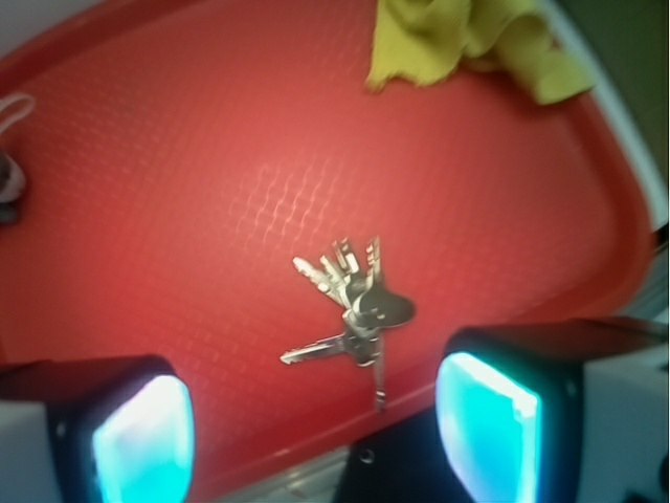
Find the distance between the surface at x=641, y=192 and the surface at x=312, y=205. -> 20cm
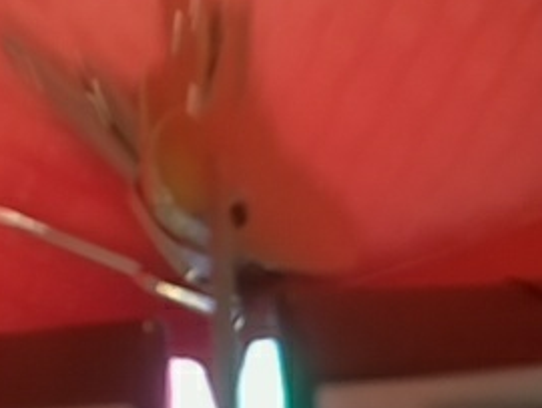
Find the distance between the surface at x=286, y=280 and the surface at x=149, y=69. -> 4cm
